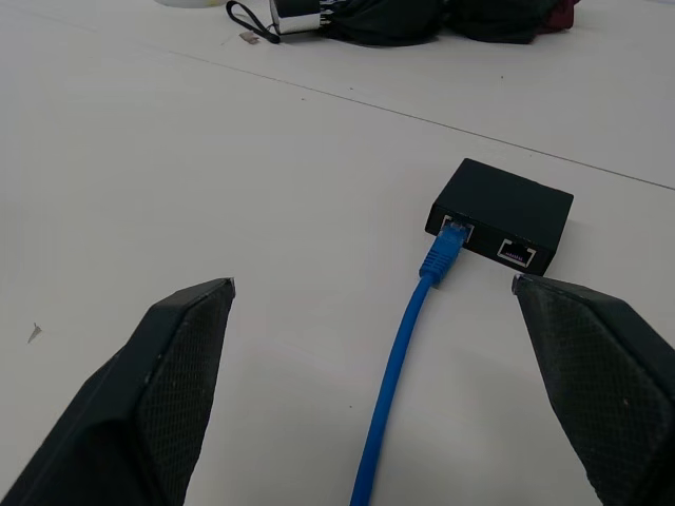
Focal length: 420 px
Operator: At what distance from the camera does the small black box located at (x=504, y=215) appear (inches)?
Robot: around 7 in
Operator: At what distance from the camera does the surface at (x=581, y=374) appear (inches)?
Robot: around 3 in
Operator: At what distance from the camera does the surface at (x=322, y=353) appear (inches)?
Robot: around 6 in
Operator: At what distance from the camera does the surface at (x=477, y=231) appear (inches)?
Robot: around 7 in
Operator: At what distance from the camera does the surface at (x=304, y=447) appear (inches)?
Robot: around 5 in
